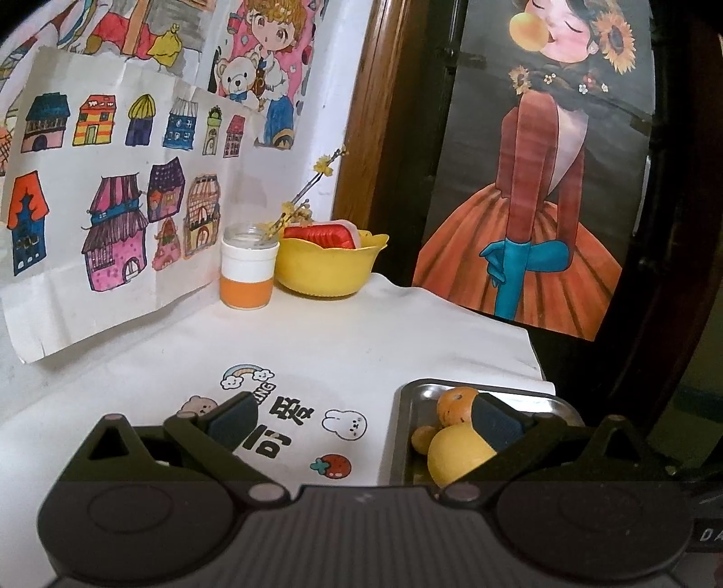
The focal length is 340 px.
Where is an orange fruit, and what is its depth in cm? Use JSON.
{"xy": [455, 403], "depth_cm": 28.5}
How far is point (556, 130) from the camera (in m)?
0.667
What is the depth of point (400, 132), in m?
0.697
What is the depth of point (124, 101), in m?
0.197
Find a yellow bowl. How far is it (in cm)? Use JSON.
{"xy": [312, 270], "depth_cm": 48.9}
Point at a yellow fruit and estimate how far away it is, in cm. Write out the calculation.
Pixel: (423, 435)
Opposite edges: (416, 451), (428, 425)
Apparent size = √((428 − 416)² + (451 − 425)²) = 29 px
True size ≈ 2.4 cm
Depth = focal length × true size ÷ apparent size = 340 × 2.4 ÷ 29 = 28.1 cm
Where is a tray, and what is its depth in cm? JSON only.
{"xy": [418, 396], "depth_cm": 33.7}
